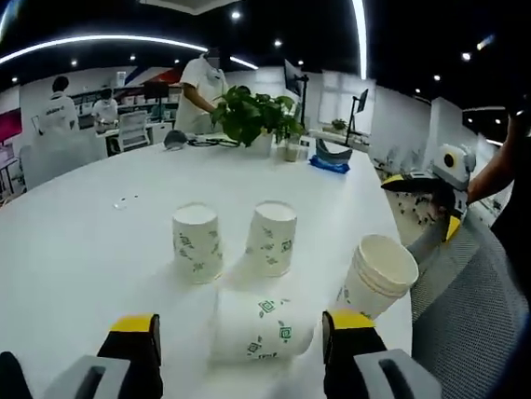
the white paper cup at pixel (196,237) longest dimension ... 10.1cm.
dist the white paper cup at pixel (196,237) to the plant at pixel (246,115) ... 61.9cm.
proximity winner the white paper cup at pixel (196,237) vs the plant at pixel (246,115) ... The white paper cup.
